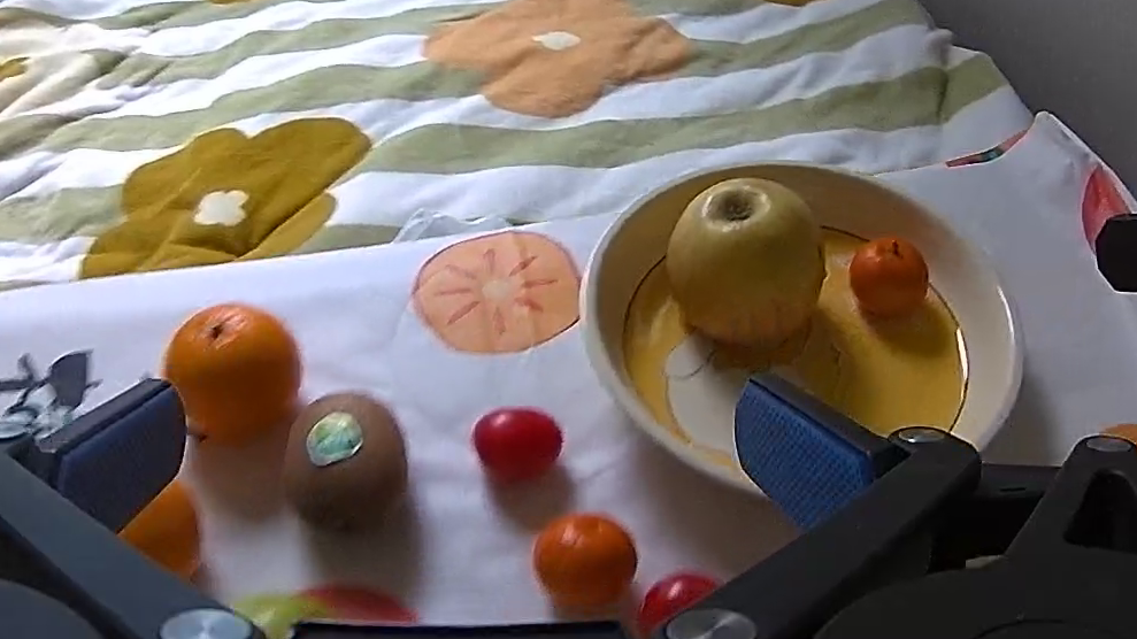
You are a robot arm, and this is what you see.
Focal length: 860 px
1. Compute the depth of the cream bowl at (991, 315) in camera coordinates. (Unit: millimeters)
Roughly 332 millimeters.
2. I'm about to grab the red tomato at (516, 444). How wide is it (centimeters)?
Roughly 3.4 centimeters.
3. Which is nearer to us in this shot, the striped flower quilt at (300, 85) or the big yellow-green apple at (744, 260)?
The big yellow-green apple.
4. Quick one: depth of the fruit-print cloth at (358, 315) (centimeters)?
Roughly 41.3 centimeters.
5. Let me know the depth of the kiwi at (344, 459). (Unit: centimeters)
Roughly 30.7 centimeters.
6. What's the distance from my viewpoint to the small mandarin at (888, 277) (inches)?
Roughly 14.0 inches.
